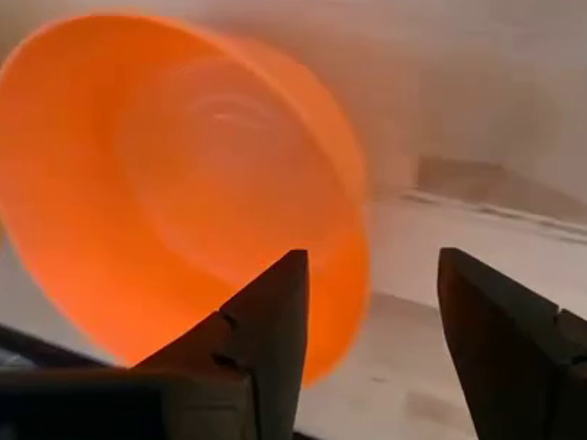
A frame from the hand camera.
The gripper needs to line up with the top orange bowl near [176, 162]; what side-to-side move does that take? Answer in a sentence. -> The arm's lateral step to align the jaws with the top orange bowl near [176, 162] is 67 millimeters to the left.
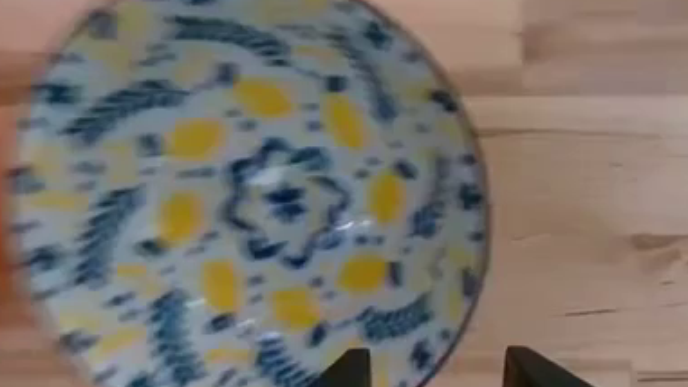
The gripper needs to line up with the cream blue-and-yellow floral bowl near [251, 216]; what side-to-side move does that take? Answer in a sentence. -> The arm's lateral step to align the jaws with the cream blue-and-yellow floral bowl near [251, 216] is 55 millimeters to the left.
